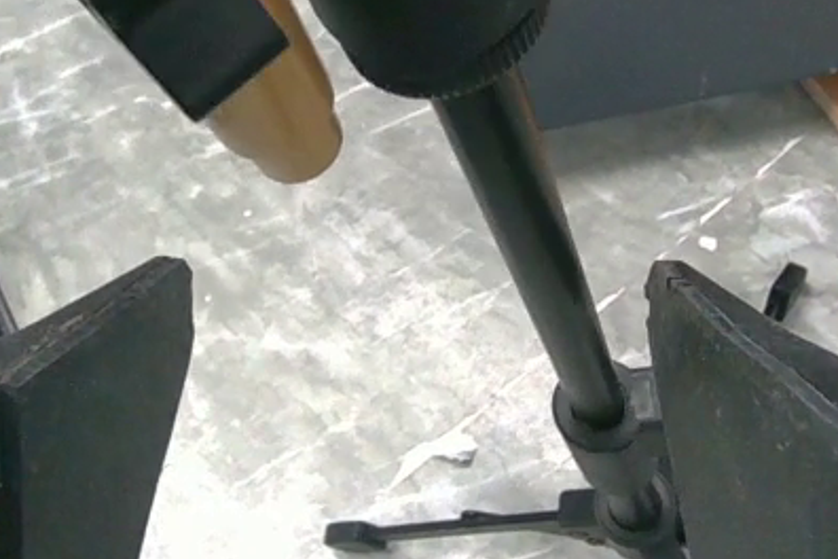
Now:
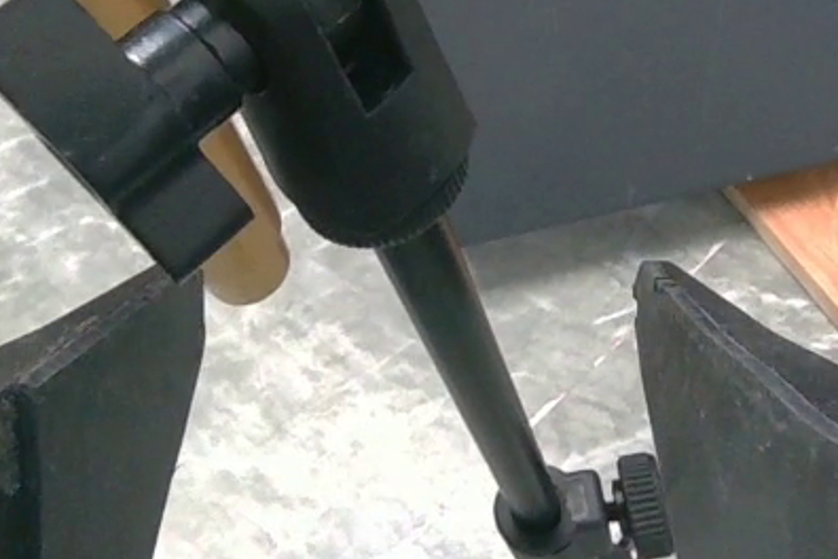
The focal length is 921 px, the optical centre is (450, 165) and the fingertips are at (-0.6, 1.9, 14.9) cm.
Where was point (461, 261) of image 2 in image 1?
[529, 133]
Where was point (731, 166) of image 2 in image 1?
[813, 57]
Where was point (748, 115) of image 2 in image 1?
[835, 2]
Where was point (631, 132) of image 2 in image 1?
[706, 17]
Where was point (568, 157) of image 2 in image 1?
[637, 43]
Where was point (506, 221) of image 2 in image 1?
[568, 109]
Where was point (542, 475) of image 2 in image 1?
[607, 369]
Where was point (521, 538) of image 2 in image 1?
[579, 433]
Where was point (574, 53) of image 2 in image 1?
out of view
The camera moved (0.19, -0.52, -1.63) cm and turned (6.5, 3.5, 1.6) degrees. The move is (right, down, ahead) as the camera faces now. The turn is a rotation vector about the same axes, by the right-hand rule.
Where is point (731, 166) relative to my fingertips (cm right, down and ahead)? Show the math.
Same point in image 1: (813, 57)
Lens distortion: small, but the shift is too small to rely on once the turn is undone
Depth by eye ≈ 37.9 cm
Right of the camera = (x - centre x) · depth / focal length = (731 - 450) · 37.9 / 921 = 11.6 cm
Down from the camera = (y - centre y) · depth / focal length = (166 - 165) · 37.9 / 921 = 0.0 cm
Offset = (right, down, depth) - fingertips = (11.6, 0.0, 37.9) - (-0.6, 1.9, 14.9) = (12.2, -1.9, 23.0) cm
Between the fingers? no
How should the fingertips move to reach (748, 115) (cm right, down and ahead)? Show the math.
Same point in image 1: (835, 2)
Lens distortion: small, but the shift is too small to rely on once the turn is undone
Depth by eye ≈ 37.0 cm
Right of the camera = (x - centre x) · depth / focal length = (748 - 450) · 37.0 / 921 = 12.0 cm
Down from the camera = (y - centre y) · depth / focal length = (115 - 165) · 37.0 / 921 = -2.0 cm
Offset = (right, down, depth) - fingertips = (12.0, -2.0, 37.0) - (-0.6, 1.9, 14.9) = (12.6, -3.9, 22.1) cm
Between the fingers? no
